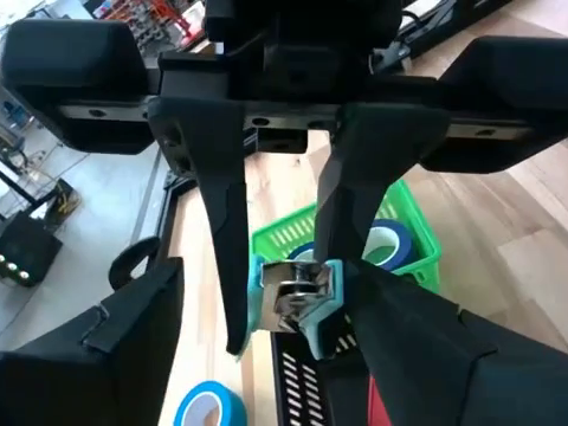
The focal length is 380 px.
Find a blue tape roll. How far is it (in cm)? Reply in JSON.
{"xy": [211, 397], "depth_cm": 32.8}
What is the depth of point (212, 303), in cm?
44.6
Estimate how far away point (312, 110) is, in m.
0.130
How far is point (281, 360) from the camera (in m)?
0.280
